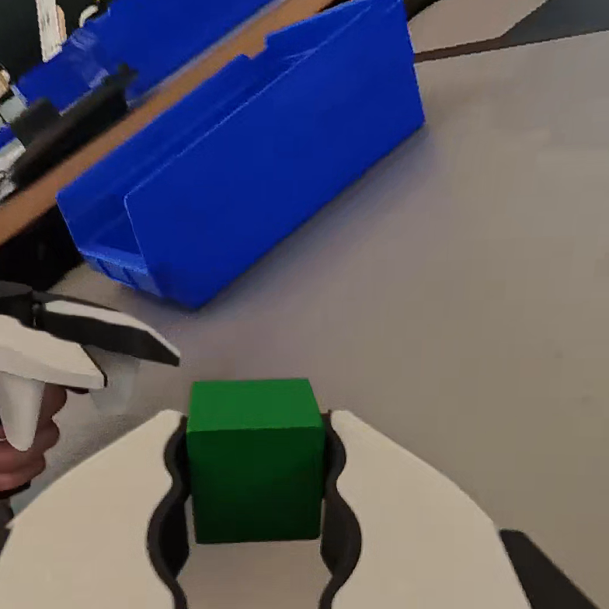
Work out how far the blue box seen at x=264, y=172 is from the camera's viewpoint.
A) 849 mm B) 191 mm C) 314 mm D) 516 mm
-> D
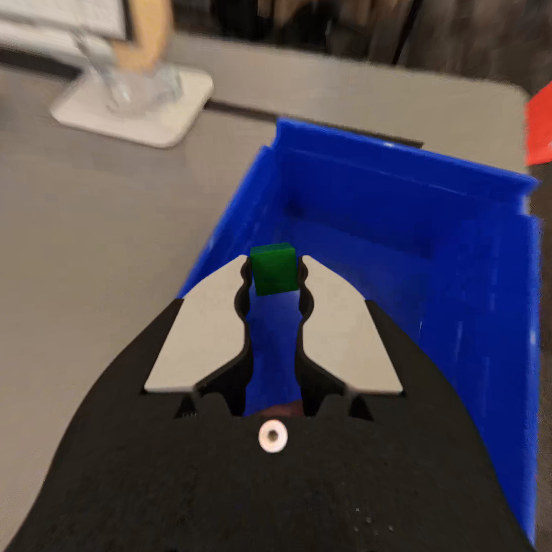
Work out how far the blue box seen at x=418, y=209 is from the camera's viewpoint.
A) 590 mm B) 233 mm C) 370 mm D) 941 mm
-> B
